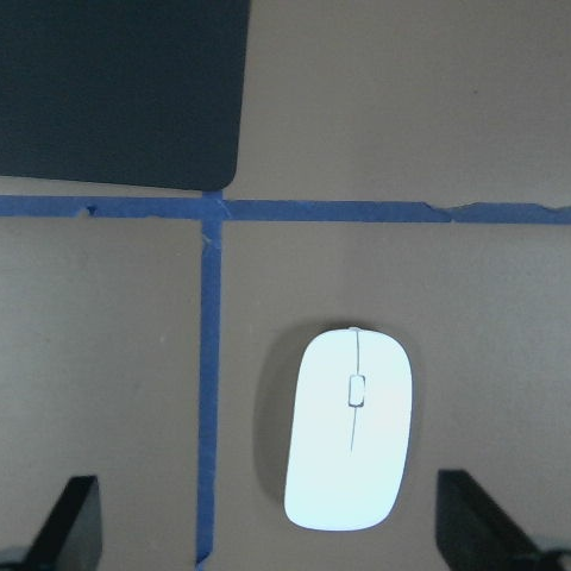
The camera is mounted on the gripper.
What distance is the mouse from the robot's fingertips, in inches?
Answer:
4.6 inches
